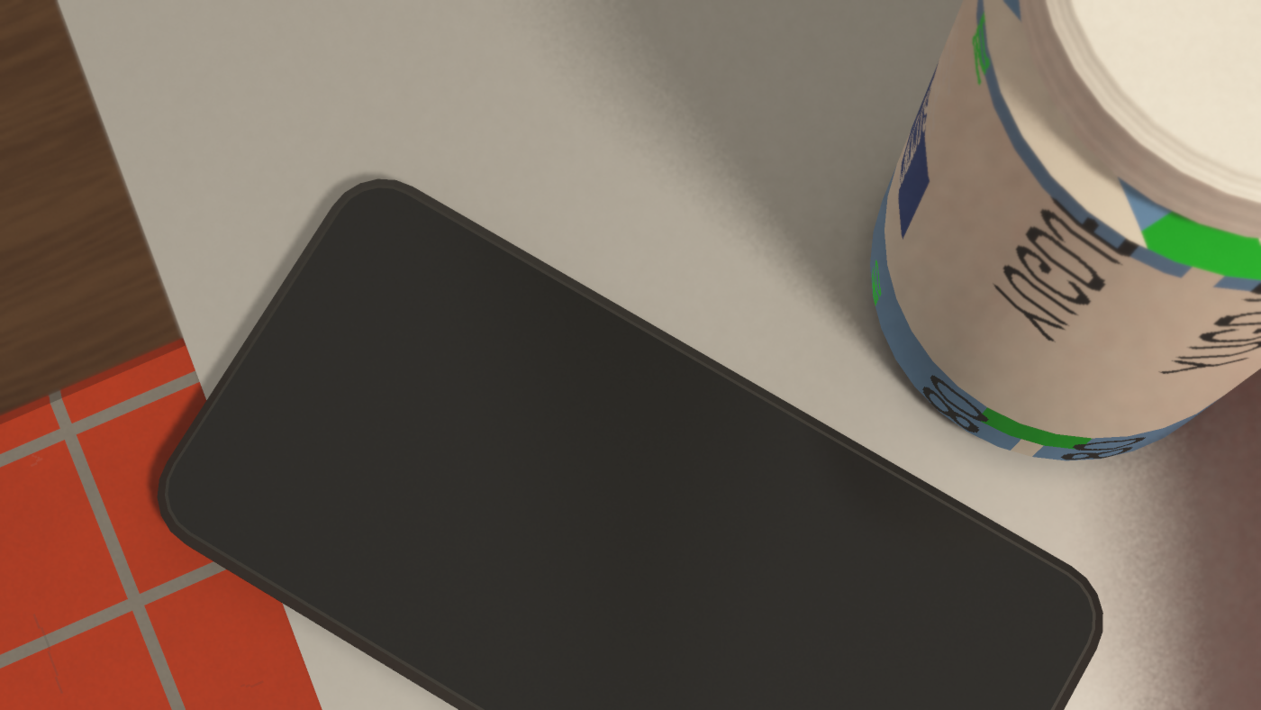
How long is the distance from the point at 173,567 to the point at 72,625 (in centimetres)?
1.8

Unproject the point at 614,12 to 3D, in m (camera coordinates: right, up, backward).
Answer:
(-0.003, 0.058, -0.371)

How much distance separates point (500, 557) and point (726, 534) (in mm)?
36

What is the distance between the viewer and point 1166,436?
0.356 meters

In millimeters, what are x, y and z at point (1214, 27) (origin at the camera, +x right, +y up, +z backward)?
(59, 33, -222)

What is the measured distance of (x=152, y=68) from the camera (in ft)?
1.211

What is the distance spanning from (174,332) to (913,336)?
0.715m

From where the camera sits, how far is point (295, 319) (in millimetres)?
351

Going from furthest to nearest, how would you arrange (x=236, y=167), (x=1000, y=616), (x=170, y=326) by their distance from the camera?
(x=170, y=326), (x=236, y=167), (x=1000, y=616)

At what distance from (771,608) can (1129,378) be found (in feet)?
0.255

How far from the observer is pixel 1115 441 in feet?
1.092

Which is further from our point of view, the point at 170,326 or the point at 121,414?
the point at 170,326

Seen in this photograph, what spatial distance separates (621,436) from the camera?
0.347 m

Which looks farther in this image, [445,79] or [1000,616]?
[445,79]

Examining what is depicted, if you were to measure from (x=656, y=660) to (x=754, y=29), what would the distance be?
109 mm

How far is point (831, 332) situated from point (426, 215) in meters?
0.069

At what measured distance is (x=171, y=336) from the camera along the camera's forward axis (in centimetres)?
100.1

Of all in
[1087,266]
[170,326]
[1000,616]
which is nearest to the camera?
[1087,266]

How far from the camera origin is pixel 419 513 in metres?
0.344

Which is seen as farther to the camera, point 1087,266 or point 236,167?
point 236,167

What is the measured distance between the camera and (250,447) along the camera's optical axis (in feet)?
1.137

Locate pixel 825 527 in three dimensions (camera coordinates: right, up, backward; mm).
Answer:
(31, -27, -344)

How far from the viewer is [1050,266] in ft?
0.855
